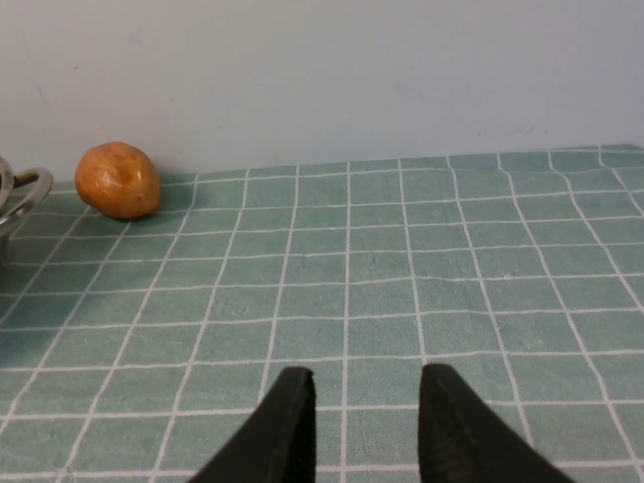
whats closer to the camera the spot at (284, 257) or the spot at (509, 358)
Return JSON. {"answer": "spot at (509, 358)"}
Let me know the depth of the spot at (36, 383). (in inches) Return JSON. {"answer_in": 14.7}
what depth is the spot at (488, 229) at
(in inches) Return JSON. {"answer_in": 18.3}
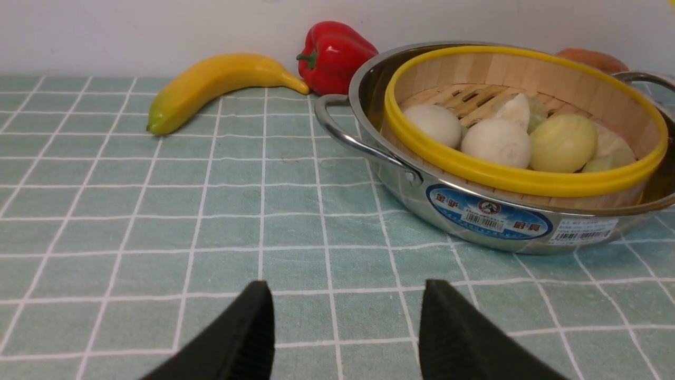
whats closer to the camera the spot at (223, 180) or the spot at (233, 272)
Return JSON. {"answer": "spot at (233, 272)"}
Let me know the depth of the spot at (19, 310). (in inches) Return JSON. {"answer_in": 10.5}
what depth is the spot at (183, 125) at
(in inches) Return JSON. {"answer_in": 17.2}
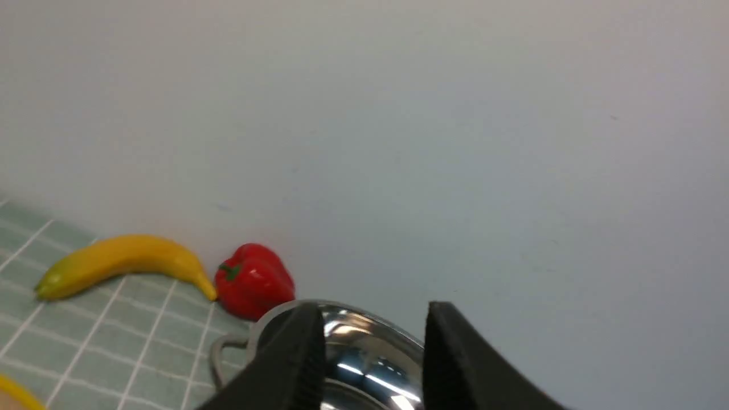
Let me know the depth of the spot at (417, 149). (in inches) Return JSON. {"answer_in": 21.6}
what depth is the spot at (118, 284) at
(in inches) Return JSON. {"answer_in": 19.0}
